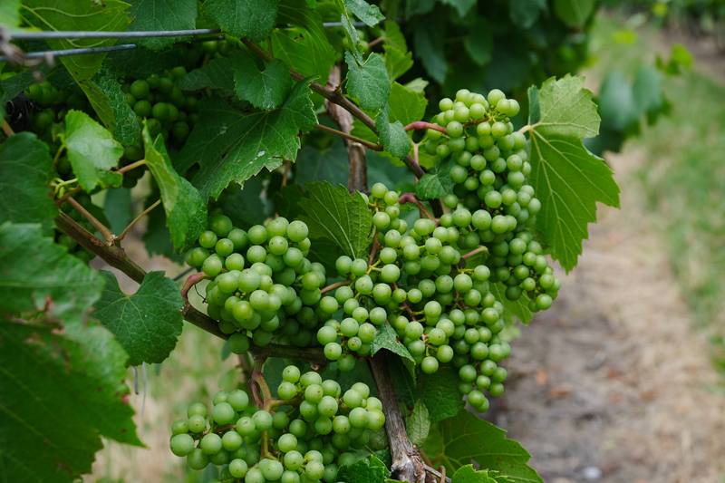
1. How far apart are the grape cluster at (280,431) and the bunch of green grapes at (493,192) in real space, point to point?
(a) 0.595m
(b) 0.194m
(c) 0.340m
b
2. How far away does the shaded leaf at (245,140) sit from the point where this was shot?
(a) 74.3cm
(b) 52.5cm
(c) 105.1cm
b
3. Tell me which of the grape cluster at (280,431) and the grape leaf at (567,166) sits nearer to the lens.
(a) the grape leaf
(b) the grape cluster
b
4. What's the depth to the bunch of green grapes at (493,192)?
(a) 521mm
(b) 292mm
a
